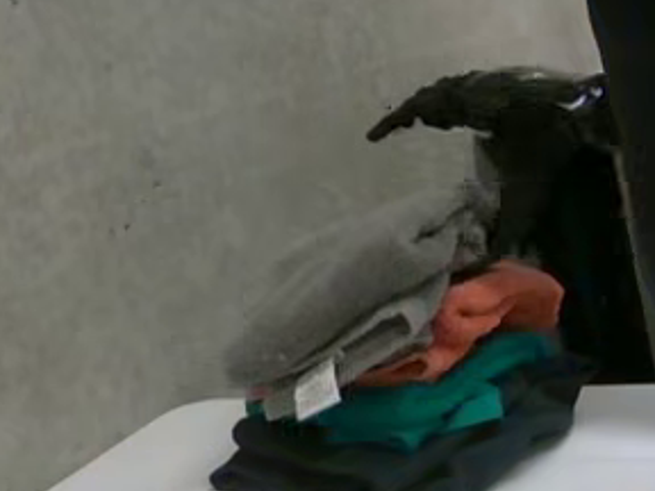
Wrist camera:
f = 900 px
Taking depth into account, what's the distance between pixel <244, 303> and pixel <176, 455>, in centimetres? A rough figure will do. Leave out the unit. 32
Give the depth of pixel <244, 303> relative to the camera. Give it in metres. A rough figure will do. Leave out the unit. 1.13
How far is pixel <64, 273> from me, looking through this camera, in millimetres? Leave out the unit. 890
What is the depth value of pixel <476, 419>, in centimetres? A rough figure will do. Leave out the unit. 63
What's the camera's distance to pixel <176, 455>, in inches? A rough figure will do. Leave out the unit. 33
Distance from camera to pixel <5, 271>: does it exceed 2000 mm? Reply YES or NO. NO
